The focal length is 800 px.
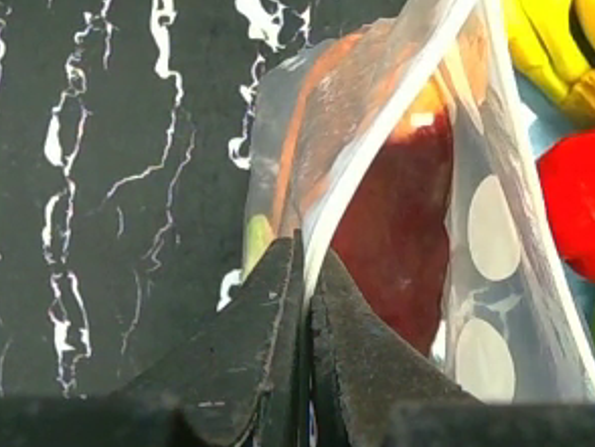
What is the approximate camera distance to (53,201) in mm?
417

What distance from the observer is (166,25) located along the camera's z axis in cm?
41.7

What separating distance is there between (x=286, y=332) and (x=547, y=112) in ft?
0.968

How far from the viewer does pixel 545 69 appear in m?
0.341

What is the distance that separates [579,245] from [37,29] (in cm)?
29.9

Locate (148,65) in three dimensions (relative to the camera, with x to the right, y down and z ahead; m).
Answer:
(-0.078, -0.084, 0.416)

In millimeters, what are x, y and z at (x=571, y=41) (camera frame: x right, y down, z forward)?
(119, -79, 336)

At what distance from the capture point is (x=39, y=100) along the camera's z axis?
422mm

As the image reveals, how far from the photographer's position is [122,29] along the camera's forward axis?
420mm

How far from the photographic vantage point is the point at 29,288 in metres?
0.415

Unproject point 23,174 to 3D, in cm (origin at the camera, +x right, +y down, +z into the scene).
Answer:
(-14.4, -2.6, 42.0)

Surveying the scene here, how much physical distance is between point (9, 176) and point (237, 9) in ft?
0.491

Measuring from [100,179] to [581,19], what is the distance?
24.8 cm

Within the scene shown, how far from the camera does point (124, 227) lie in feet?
1.351

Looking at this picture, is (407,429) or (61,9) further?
(61,9)

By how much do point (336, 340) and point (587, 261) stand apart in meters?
0.252

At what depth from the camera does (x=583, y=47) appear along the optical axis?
1.130 ft

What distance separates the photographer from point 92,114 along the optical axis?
0.418 m

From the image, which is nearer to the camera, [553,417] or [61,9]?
[553,417]

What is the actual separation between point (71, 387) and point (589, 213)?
263 mm
